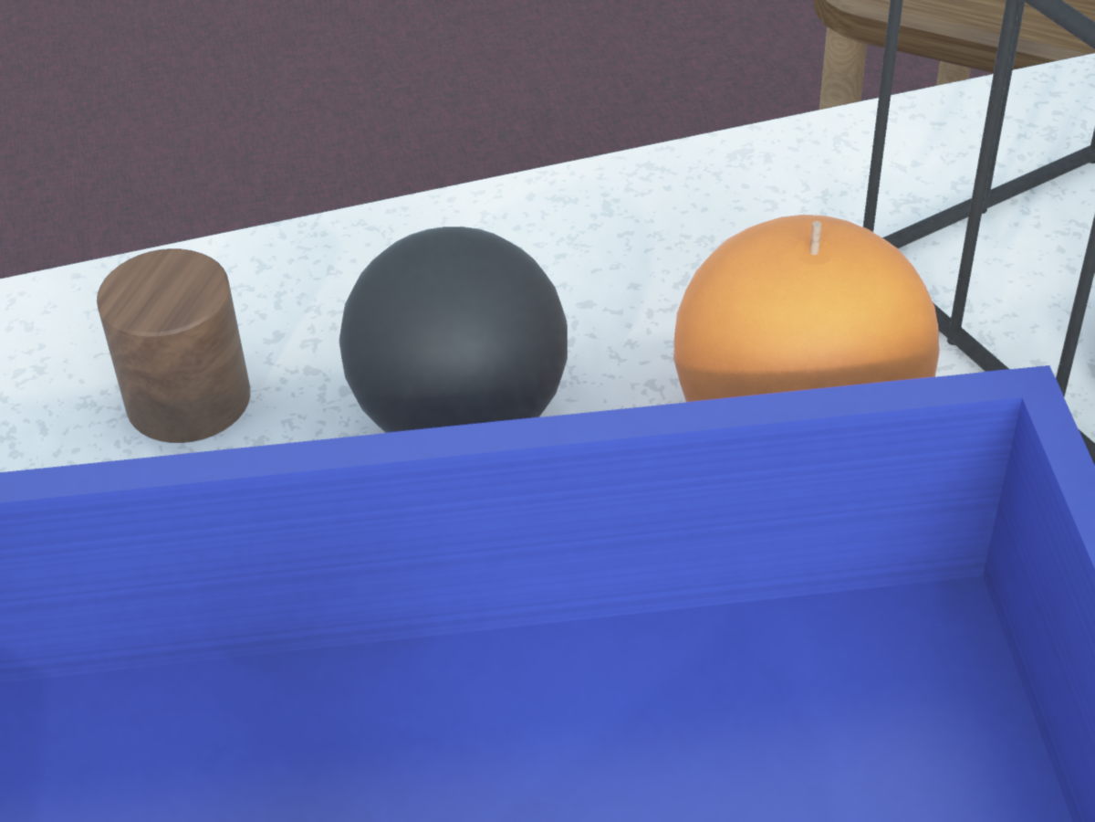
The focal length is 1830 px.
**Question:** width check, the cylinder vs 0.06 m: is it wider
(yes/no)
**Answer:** No

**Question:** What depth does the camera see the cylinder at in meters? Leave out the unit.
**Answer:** 0.542

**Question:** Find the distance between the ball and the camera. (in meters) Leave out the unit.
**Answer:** 0.516

